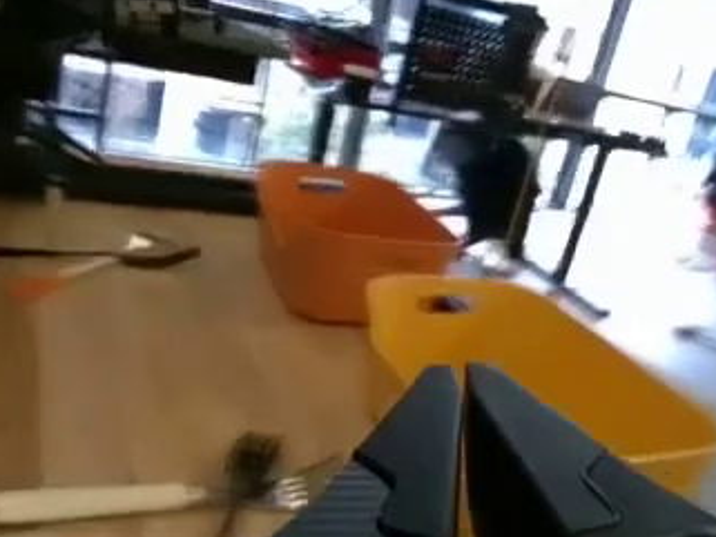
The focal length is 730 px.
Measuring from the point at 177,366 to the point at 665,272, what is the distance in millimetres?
4035

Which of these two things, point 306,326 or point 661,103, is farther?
point 661,103

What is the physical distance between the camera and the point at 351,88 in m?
2.473

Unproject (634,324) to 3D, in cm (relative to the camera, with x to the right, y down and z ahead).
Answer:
(124.6, 25.1, 318.9)

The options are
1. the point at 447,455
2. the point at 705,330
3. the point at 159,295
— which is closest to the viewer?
the point at 447,455

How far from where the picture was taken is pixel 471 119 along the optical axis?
256.7cm

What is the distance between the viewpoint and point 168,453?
0.388 metres

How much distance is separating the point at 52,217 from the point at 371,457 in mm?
648

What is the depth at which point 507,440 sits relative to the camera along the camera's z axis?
7.7cm

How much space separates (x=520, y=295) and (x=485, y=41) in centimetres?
213.2

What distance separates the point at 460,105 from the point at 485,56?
185 mm

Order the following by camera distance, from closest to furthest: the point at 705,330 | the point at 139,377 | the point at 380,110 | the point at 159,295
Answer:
the point at 139,377
the point at 159,295
the point at 380,110
the point at 705,330

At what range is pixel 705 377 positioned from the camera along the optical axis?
281.2 cm

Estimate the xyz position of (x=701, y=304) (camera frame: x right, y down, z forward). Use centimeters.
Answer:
(179.8, 18.7, 368.6)

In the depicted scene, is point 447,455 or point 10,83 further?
point 10,83

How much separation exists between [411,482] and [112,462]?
1.112ft

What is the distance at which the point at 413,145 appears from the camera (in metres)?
3.864

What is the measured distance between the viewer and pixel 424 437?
7.7 centimetres

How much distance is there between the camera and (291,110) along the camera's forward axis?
351.6 cm

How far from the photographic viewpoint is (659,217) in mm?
4282

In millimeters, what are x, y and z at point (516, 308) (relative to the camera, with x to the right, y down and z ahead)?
(113, 29, 510)

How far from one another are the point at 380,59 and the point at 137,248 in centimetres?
214.2

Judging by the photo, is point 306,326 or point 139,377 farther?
point 306,326
